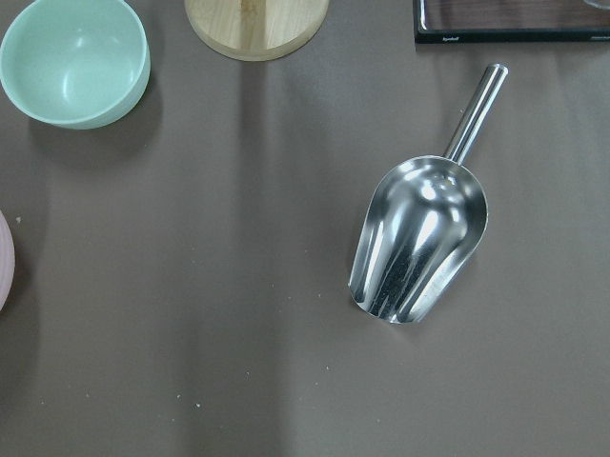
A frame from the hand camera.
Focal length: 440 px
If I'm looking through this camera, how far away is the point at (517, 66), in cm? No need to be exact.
Around 43 centimetres.
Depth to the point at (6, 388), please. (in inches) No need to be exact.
Around 16 inches.
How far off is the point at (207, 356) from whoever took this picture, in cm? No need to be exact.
Around 39 centimetres.
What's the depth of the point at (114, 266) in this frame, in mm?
Around 411 millimetres.
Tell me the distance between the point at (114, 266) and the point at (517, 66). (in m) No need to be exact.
Around 0.43 metres.
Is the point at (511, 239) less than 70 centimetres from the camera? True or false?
True.
